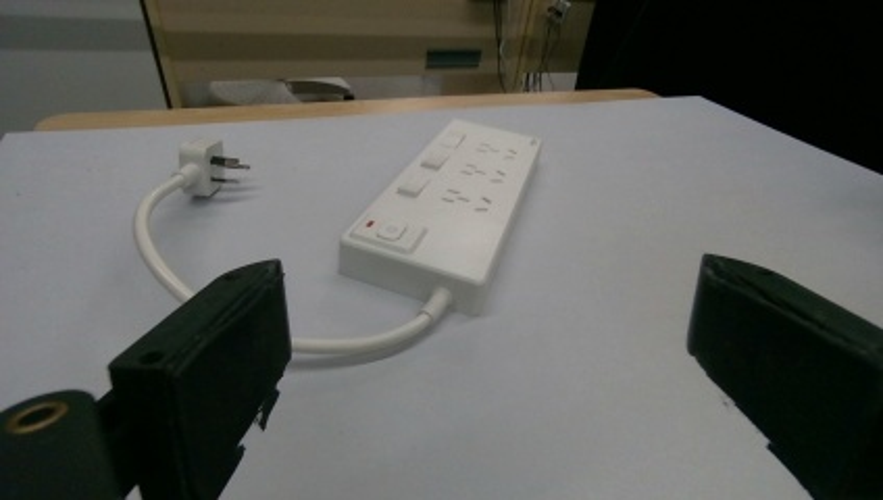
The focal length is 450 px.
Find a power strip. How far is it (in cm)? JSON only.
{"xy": [421, 244], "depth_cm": 26.0}
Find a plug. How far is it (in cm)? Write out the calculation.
Pixel: (203, 163)
Opposite edges: (214, 140), (214, 192)
Span in the image = 192 - 140 = 52 px
Real span ≈ 3.5 cm
Distance from the camera = focal length × real span / span in the image = 450 × 3.5 / 52 = 30.3 cm
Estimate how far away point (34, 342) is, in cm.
20.9
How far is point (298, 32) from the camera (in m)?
1.351
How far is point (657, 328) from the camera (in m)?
0.262
